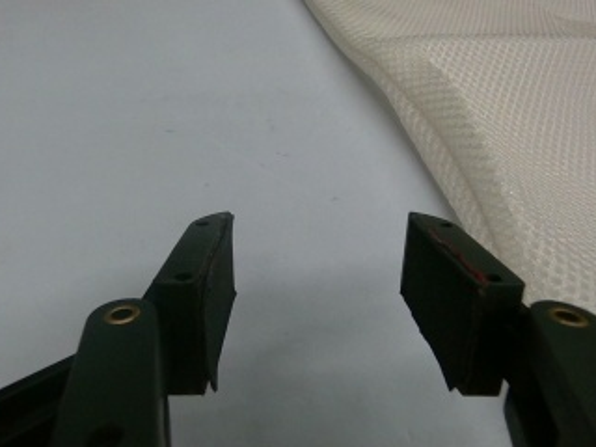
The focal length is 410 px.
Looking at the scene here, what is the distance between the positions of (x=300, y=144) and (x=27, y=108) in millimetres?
128

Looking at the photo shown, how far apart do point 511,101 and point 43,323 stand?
0.215m

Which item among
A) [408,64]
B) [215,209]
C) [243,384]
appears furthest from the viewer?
[408,64]

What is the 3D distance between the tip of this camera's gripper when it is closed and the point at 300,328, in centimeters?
3.0

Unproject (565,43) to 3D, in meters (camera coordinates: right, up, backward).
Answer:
(0.144, 0.097, -0.223)

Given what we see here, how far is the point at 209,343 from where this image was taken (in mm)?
75

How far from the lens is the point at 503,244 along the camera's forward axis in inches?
6.09

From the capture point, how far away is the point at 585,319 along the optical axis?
68 millimetres

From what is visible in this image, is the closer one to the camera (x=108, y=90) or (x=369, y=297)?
(x=369, y=297)

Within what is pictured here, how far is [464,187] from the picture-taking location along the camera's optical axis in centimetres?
16.9

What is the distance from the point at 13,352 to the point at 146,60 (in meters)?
0.162

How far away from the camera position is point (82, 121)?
0.180 meters

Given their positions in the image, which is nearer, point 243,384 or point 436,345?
point 436,345

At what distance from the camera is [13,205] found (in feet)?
0.481

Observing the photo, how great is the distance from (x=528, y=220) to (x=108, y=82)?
0.662ft

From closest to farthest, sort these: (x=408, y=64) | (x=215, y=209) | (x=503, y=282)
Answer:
(x=503, y=282) → (x=215, y=209) → (x=408, y=64)

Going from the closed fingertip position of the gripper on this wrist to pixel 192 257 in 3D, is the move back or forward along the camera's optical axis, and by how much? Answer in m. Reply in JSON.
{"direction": "back", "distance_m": 0.035}

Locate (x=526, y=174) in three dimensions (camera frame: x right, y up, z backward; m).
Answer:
(0.098, 0.021, -0.177)

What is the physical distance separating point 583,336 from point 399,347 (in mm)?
68

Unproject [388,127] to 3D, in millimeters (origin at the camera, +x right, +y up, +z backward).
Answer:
(43, 46, -196)

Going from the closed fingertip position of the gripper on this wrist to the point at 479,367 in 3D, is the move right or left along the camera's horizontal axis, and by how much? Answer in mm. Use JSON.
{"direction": "right", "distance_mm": 29}

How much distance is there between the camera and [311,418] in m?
0.112

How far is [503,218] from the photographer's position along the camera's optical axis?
0.160 metres

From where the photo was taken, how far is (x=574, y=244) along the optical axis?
0.157m

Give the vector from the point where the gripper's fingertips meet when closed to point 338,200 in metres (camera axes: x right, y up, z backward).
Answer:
(0.011, 0.017, -0.050)

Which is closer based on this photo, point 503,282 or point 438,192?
point 503,282

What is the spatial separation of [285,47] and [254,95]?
5.2cm
